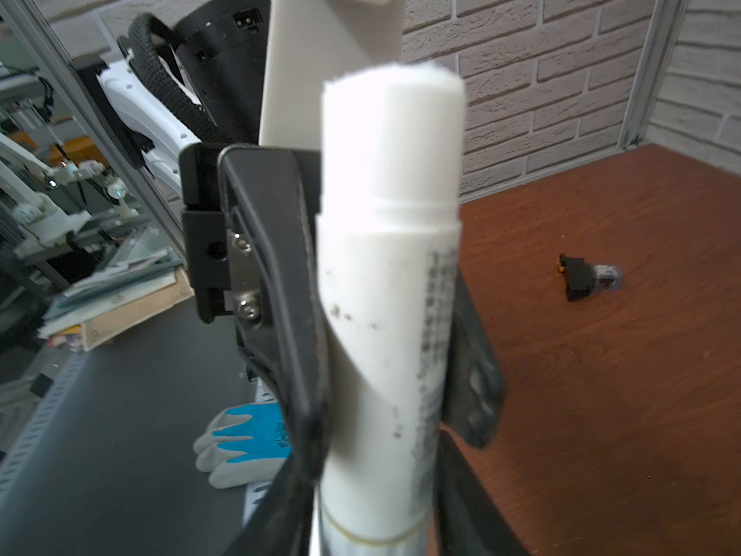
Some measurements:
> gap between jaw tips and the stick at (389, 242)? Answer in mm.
It measures 74 millimetres.
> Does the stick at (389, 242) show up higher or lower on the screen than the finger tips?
The stick at (389, 242) is higher in the photo.
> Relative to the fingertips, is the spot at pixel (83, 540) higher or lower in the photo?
In the photo, the spot at pixel (83, 540) appears lower than the fingertips.
